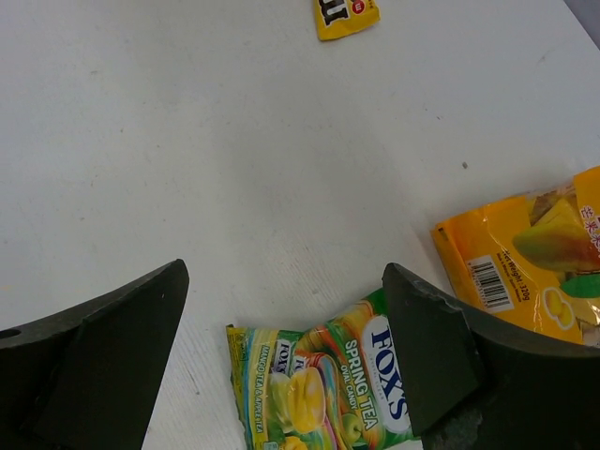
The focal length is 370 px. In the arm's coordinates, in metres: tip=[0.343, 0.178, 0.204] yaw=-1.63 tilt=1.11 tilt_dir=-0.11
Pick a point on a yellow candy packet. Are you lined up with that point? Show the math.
Yellow candy packet: pixel (340, 18)
Going straight down, the gripper lands at: (271, 294)
Offset right in the picture ≈ 0.063 m
Offset up in the picture ≈ 0.276 m
Picture right, in the arm's axes = (cos(yaw), sin(yaw)) = (cos(-1.63), sin(-1.63)) = (-0.059, -0.998)
Picture up, in the arm's axes = (-sin(yaw), cos(yaw)) = (0.998, -0.059)
Move = offset right × picture right + offset up × picture up = 0.063 × (-0.059, -0.998) + 0.276 × (0.998, -0.059) = (0.272, -0.079) m
Target = tip + move = (0.343, 0.178) + (0.272, -0.079) = (0.615, 0.099) m
Distance to move = √(0.272² + (-0.079)²) = 0.283 m
Lined up (within 0.02 m)? 0.283 ≥ 0.02, so no
